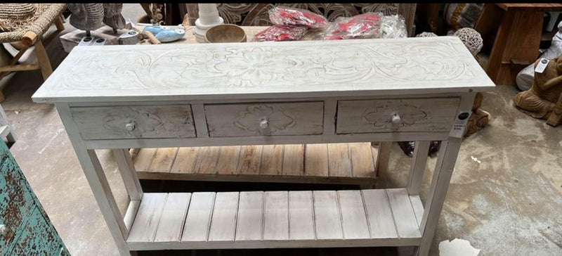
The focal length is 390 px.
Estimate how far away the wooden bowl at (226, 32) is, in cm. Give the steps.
Edges: (205, 34), (245, 33)
Actual size ≈ 19.2 cm
Size in the image = √((245 - 205)² + (34 - 33)²) = 40 px
Depth = focal length × actual size / size in the image = 390 × 19.2 / 40 = 187.2 cm
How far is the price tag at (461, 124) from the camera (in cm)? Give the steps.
Edges: (466, 111), (454, 137)
Actual size ≈ 8.5 cm
Size in the image = √((466 - 454)² + (137 - 111)²) = 29 px
Depth = focal length × actual size / size in the image = 390 × 8.5 / 29 = 114.3 cm
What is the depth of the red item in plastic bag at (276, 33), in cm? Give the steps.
Edges: (255, 34), (306, 33)
Actual size ≈ 25.1 cm
Size in the image = √((306 - 255)² + (34 - 33)²) = 51 px
Depth = focal length × actual size / size in the image = 390 × 25.1 / 51 = 191.9 cm
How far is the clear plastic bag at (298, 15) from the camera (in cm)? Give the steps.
Edges: (268, 15), (327, 20)
Actual size ≈ 30.1 cm
Size in the image = √((327 - 268)² + (20 - 15)²) = 59 px
Depth = focal length × actual size / size in the image = 390 × 30.1 / 59 = 199.0 cm
